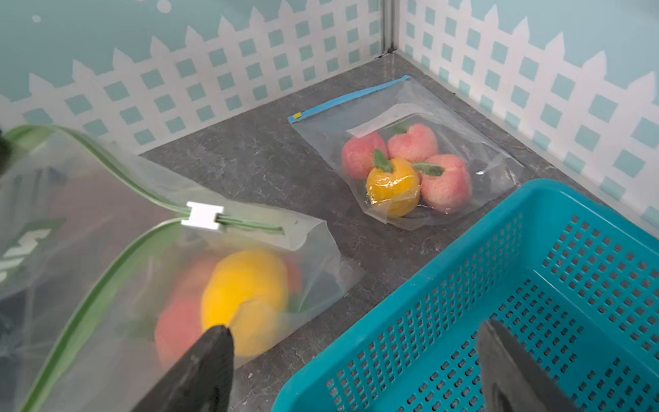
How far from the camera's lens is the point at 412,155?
0.473 metres

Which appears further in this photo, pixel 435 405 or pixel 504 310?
pixel 504 310

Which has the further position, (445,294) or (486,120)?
(486,120)

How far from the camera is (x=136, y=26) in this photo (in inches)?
21.98

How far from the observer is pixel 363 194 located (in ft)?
1.605

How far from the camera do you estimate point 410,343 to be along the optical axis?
1.110 ft

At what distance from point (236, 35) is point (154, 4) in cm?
14.2

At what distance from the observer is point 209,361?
88 mm

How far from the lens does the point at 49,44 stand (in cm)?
52.4

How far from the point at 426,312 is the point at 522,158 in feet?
1.074

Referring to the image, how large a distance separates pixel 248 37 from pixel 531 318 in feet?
2.071

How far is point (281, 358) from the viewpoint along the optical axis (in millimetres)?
397

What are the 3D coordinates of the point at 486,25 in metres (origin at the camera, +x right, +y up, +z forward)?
(0.272, 0.290, 0.543)

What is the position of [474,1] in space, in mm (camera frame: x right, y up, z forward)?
(252, 331, 544)

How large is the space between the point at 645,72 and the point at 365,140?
35.7cm

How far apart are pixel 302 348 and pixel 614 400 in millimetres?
307

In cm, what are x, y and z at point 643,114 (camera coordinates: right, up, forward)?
(40.3, 10.8, 40.2)

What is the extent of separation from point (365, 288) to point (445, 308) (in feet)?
0.352

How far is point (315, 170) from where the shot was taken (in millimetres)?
558

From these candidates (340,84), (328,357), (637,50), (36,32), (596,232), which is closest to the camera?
(328,357)

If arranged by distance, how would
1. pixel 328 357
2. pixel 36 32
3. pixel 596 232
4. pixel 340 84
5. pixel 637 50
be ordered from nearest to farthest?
pixel 328 357 < pixel 596 232 < pixel 637 50 < pixel 36 32 < pixel 340 84

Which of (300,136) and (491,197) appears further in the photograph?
(300,136)

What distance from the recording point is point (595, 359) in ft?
1.153
